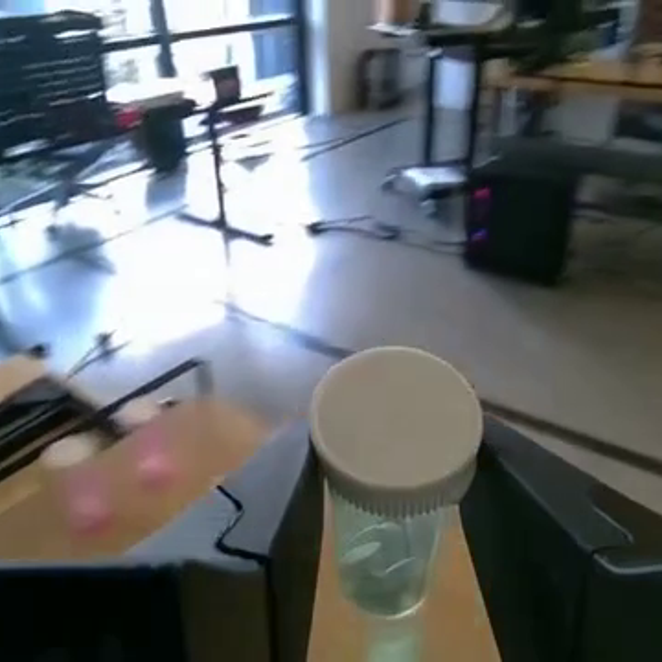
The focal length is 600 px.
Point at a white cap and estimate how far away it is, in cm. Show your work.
Position in the image: (394, 401)
Endpoints: (311, 432), (480, 432)
Size in the image = 480 - 311 = 169 px
True size ≈ 2.5 cm
Distance from the camera = focal length · true size / size in the image = 600 · 2.5 / 169 = 8.9 cm
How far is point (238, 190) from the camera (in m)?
3.848
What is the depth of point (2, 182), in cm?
330.7
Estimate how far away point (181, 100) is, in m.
2.523
